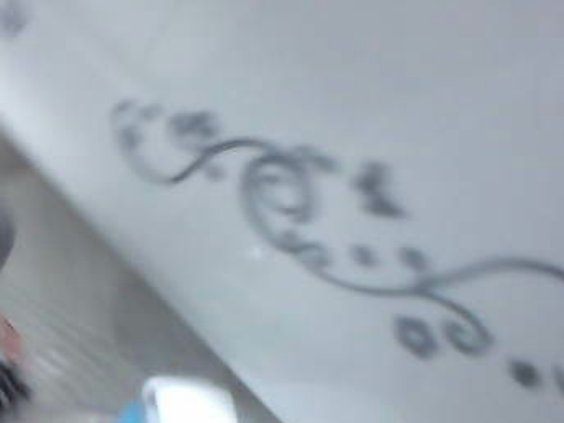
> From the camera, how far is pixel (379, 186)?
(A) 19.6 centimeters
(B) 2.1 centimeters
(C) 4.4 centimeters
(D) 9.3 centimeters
D
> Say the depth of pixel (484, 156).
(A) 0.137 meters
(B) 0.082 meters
B
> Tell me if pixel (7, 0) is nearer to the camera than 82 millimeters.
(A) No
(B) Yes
A
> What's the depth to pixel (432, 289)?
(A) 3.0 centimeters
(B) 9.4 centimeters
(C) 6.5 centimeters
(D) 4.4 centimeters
B
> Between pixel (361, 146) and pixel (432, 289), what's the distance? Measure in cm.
2.0 centimeters.
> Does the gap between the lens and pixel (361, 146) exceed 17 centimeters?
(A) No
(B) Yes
A
